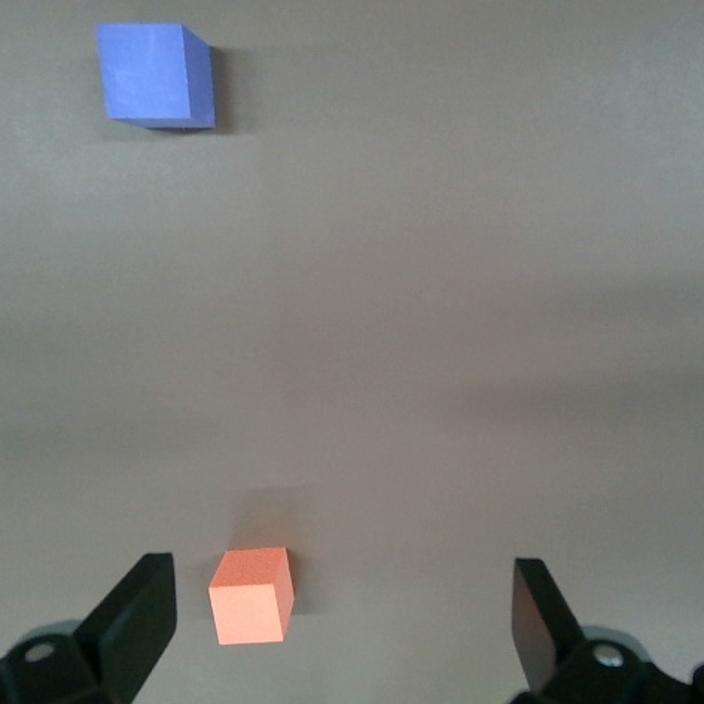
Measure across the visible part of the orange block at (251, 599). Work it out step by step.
Physical size ≈ 8.4 cm
Endpoints: (248, 550), (254, 643)
Size in the image = √((254 − 248)² + (643 − 550)²) = 93 px
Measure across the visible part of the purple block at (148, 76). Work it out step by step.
Physical size ≈ 7.9 cm
Endpoints: (101, 76), (212, 76)
Size in the image = 212 − 101 = 111 px
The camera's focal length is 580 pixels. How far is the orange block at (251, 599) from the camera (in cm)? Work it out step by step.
Depth = focal length × physical size / size in the image = 580 × 8.4 / 93 = 52.4 cm
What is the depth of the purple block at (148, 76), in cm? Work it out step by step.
Depth = focal length × physical size / size in the image = 580 × 7.9 / 111 = 41.3 cm
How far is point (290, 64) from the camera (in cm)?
45.0
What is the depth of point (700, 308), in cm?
50.4
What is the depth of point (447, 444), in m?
0.540
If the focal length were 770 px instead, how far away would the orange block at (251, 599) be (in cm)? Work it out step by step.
Depth = focal length × physical size / size in the image = 770 × 8.4 / 93 = 69.5 cm
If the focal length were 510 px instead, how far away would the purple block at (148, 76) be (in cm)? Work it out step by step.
Depth = focal length × physical size / size in the image = 510 × 7.9 / 111 = 36.3 cm
